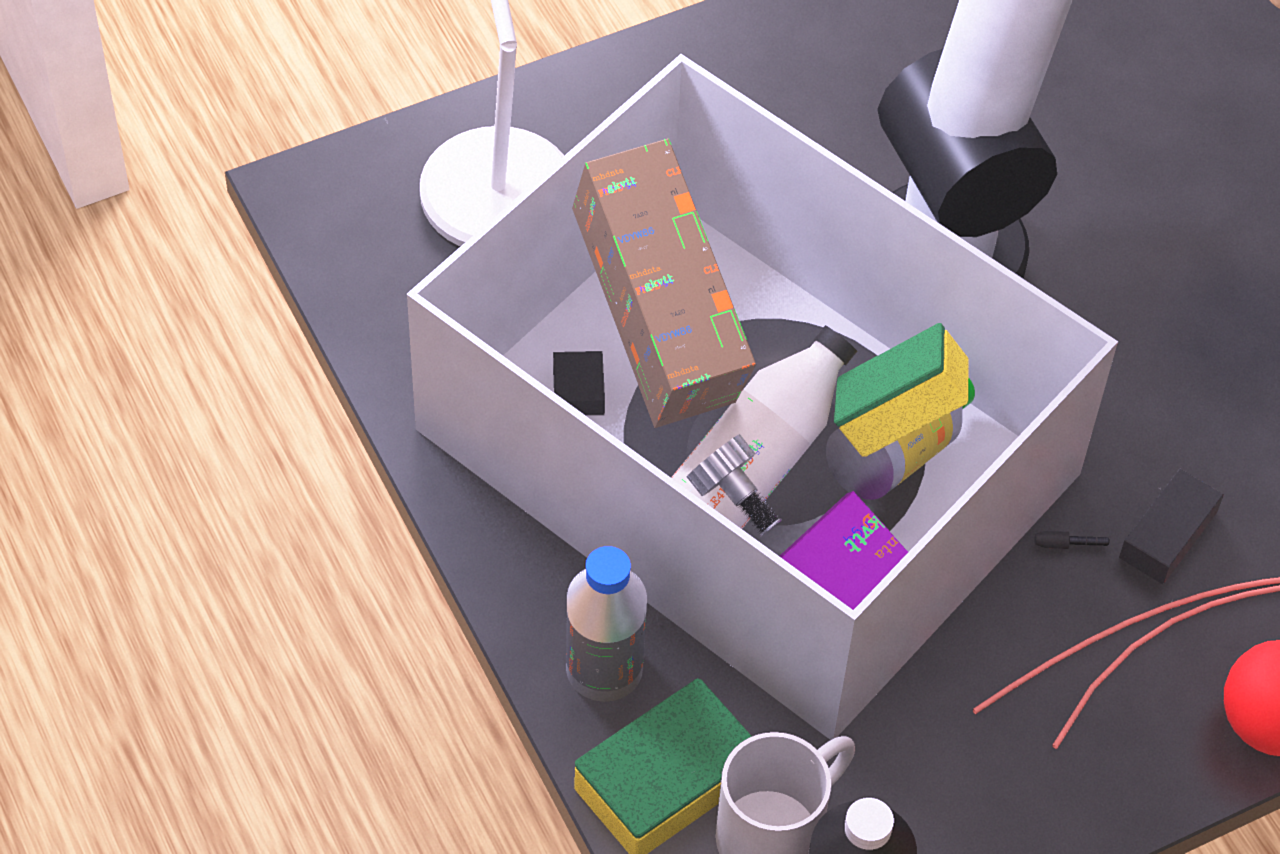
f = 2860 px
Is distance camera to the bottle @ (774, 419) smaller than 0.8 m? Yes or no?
no
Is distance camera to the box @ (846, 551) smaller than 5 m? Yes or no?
yes
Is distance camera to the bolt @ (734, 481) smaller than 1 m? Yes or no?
no
